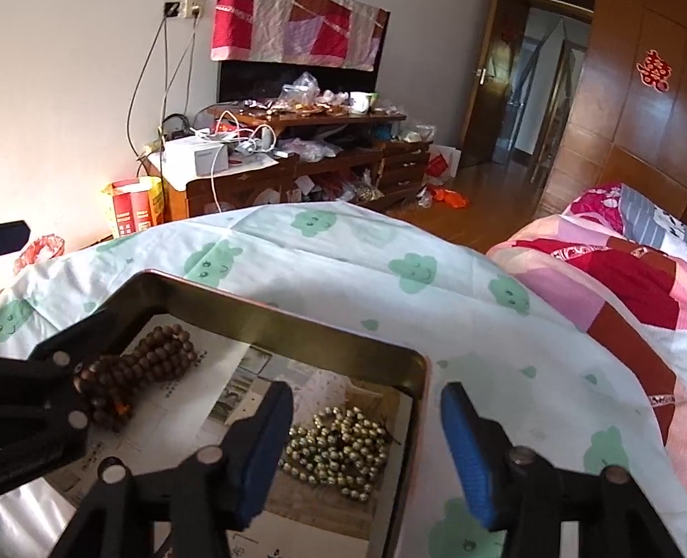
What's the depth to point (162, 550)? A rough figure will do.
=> 105 mm
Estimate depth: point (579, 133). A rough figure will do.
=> 2086 mm
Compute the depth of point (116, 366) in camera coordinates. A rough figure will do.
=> 167 mm
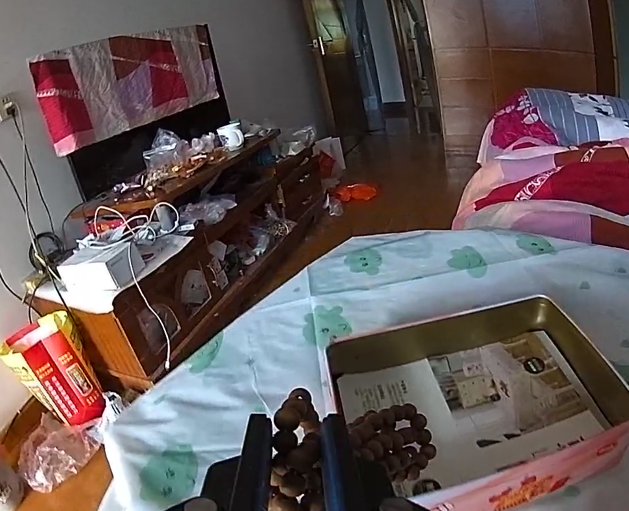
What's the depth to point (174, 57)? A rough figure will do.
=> 1557 mm
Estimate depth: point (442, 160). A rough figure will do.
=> 3018 mm
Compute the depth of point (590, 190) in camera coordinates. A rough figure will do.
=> 725 mm
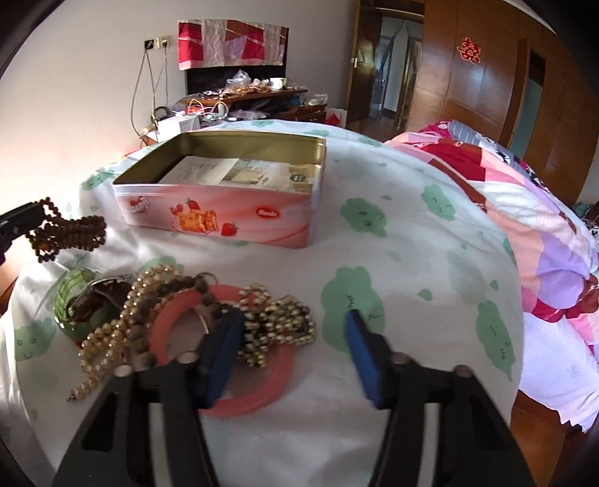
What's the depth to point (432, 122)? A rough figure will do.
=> 2070 mm
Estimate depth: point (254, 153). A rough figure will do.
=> 280 mm
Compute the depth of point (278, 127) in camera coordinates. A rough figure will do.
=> 386 mm
